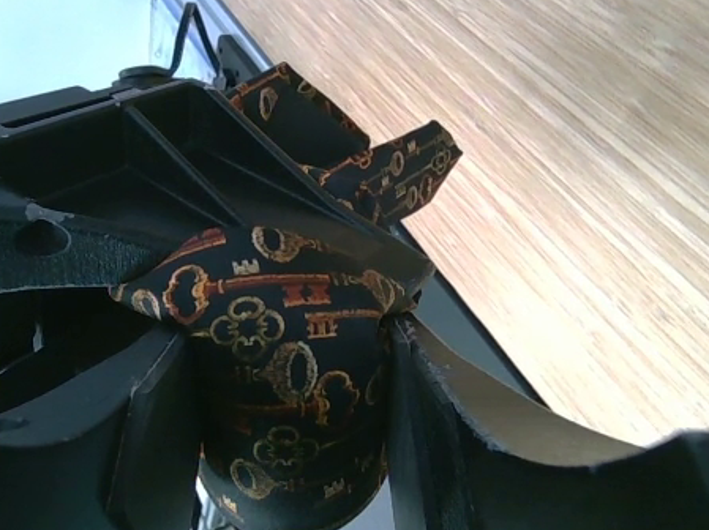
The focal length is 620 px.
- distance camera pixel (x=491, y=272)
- Roughly 33.9 centimeters from the viewpoint.
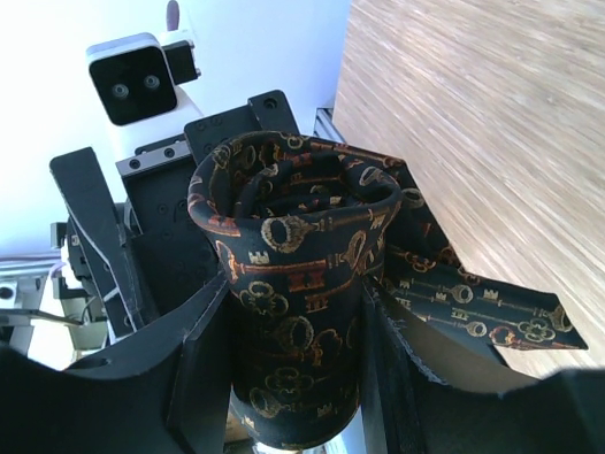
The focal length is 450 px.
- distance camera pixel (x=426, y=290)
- Roughly 15.3 centimeters from the viewpoint.
